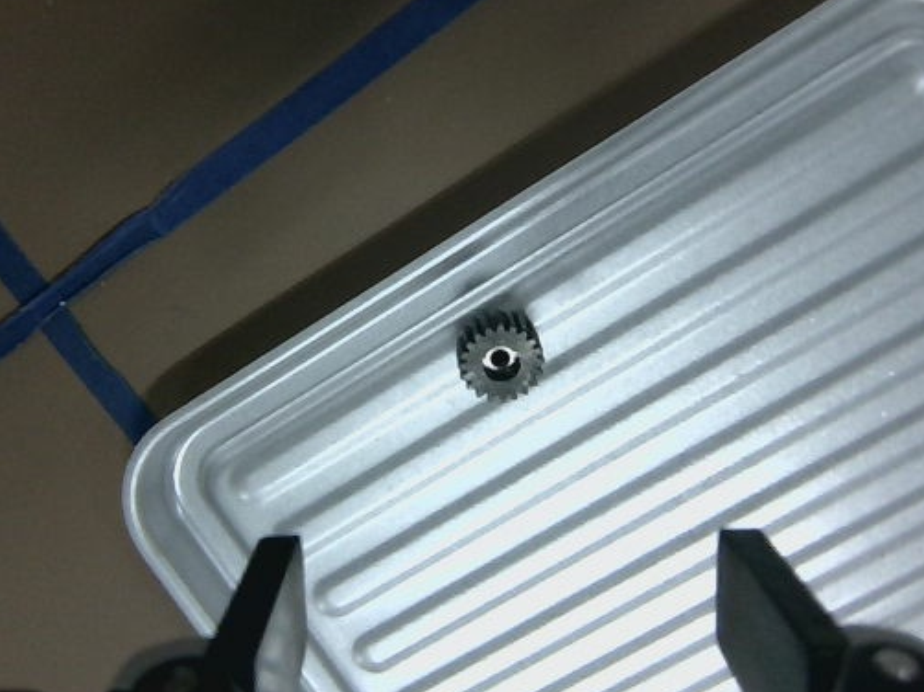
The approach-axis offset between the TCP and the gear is 0.060 m.
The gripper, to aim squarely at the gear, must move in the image up.
